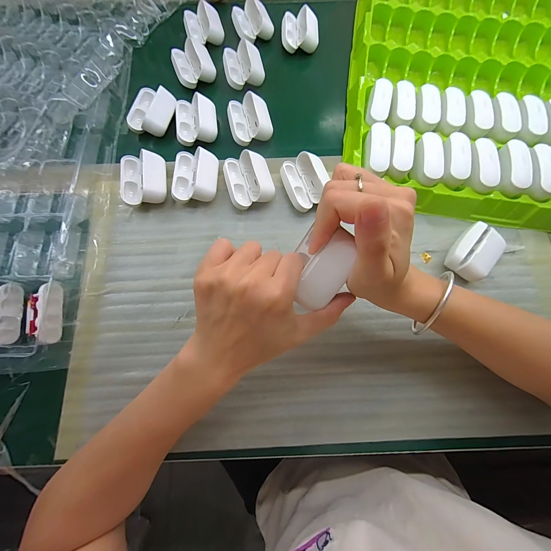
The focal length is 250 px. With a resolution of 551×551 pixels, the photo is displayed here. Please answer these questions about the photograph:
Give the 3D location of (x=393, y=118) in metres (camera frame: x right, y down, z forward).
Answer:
(0.143, -0.190, 0.299)

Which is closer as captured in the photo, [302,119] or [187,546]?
[302,119]

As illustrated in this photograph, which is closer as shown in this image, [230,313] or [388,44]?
[230,313]

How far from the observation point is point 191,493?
36.69 inches

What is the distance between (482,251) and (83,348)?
43.6 cm

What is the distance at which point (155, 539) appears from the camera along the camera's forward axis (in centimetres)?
82.9

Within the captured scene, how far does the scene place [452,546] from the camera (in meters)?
0.177

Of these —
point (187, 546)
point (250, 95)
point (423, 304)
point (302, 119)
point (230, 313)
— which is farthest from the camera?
point (187, 546)

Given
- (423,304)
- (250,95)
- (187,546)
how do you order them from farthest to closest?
(187,546) → (250,95) → (423,304)

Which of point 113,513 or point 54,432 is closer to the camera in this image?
point 113,513

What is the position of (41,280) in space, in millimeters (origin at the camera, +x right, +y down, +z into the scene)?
(-244, 5, 257)

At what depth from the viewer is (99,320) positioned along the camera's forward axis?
0.872 ft

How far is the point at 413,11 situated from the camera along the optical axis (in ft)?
1.176

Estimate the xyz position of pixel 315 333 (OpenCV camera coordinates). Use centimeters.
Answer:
(3.0, 4.3, 18.3)

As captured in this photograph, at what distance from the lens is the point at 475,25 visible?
35.9cm

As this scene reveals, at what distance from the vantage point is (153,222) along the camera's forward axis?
0.994 feet

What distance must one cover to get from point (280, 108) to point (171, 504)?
1253 millimetres

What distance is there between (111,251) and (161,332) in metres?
0.116

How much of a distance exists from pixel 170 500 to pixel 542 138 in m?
1.344

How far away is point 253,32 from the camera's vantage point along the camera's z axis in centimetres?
37.4

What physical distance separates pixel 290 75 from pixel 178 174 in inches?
9.53

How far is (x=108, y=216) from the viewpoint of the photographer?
299 millimetres

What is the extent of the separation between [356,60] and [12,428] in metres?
0.612
